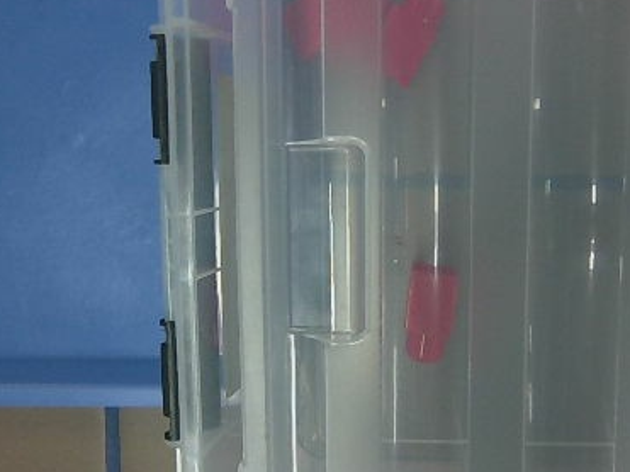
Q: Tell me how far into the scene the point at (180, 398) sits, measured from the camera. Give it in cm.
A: Approximately 33.0cm.
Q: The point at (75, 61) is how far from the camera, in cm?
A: About 49.2cm from the camera.
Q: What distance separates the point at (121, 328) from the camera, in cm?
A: It's about 51.2cm away.
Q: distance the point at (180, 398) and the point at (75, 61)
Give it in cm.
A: Roughly 25.4cm in a straight line.
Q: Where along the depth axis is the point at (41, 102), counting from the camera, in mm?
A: Its depth is about 499mm.
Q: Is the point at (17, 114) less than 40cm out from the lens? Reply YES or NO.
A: NO
